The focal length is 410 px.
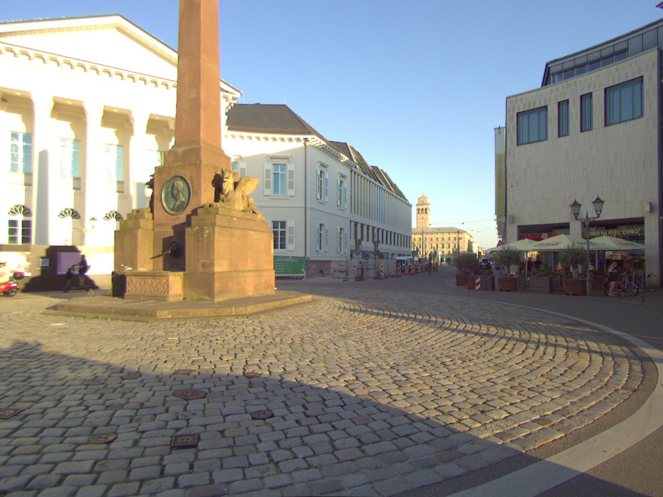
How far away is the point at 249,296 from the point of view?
34.2ft

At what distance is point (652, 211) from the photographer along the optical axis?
24977 mm

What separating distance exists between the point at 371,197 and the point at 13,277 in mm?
47925

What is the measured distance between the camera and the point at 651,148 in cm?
2508

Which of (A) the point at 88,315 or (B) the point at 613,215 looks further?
(B) the point at 613,215

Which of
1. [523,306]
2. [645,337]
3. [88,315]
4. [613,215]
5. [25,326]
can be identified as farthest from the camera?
[613,215]

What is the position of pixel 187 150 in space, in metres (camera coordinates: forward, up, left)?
(11.37, 2.62, 4.03)

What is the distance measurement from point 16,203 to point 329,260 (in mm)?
27301

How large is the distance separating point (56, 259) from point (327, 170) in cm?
2694

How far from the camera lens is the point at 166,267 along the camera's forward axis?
1034 centimetres

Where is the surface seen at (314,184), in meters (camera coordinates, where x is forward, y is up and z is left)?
(40.53, 6.10, 1.70)

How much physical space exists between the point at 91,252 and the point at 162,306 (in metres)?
19.2

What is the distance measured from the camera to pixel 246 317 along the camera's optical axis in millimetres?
8826

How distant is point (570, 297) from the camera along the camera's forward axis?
16644mm

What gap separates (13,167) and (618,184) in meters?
41.6

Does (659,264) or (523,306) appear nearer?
(523,306)

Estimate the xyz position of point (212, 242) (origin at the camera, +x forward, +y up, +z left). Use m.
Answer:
(10.10, 0.15, 2.95)

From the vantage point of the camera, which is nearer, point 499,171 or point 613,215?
point 613,215

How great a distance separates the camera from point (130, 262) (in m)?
11.1

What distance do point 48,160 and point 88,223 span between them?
6293 millimetres

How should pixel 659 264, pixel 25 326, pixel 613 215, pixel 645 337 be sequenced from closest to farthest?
1. pixel 25 326
2. pixel 645 337
3. pixel 659 264
4. pixel 613 215

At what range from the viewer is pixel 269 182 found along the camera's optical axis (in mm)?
38586

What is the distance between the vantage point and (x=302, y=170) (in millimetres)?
39076
